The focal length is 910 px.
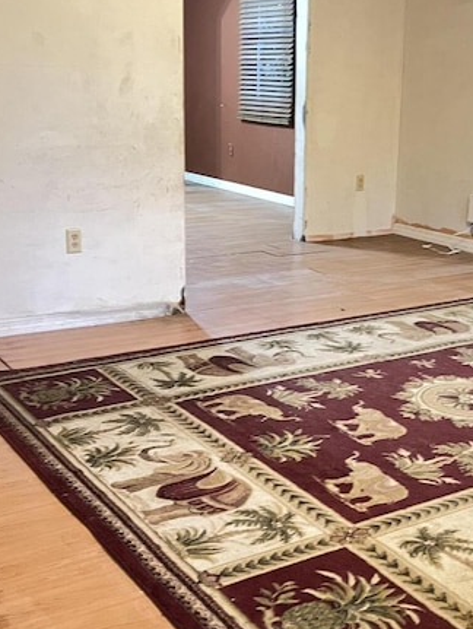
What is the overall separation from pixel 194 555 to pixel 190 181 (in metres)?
7.60

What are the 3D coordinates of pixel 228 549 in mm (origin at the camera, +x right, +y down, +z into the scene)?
(-18, 592, 2309)

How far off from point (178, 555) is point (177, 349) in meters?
1.73

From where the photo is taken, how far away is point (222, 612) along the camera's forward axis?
204 cm

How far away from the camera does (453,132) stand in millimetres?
6111

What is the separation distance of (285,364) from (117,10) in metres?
1.78

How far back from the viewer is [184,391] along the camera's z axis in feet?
11.2

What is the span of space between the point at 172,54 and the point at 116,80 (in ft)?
1.02

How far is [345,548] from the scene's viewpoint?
2295 millimetres

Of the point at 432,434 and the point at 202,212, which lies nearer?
the point at 432,434

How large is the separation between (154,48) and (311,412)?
1.99 meters

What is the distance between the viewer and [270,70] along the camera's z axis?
26.4 ft

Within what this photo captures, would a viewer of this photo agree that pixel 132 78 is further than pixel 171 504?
Yes

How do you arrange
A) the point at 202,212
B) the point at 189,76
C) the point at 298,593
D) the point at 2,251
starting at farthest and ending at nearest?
the point at 189,76 → the point at 202,212 → the point at 2,251 → the point at 298,593

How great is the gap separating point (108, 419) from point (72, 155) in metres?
1.50

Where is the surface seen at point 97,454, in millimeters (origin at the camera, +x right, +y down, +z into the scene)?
(-433, 437, 2883)

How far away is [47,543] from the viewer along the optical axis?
2368mm

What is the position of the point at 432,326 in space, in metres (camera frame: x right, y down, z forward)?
(0.94, 0.06, 4.29)

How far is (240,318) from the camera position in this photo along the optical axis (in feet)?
14.6

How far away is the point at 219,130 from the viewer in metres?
9.06

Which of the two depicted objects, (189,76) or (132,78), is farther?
(189,76)

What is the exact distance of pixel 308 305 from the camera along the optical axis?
185 inches

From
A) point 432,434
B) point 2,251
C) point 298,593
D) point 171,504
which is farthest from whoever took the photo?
point 2,251
